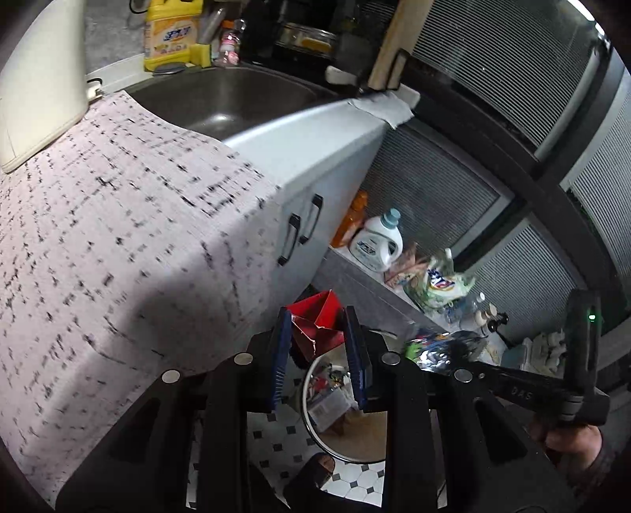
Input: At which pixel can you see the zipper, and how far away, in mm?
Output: No zipper in view.
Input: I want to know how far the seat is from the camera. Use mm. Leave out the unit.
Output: No seat in view.
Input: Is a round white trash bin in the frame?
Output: Yes.
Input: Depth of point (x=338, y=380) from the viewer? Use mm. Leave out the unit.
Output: 523
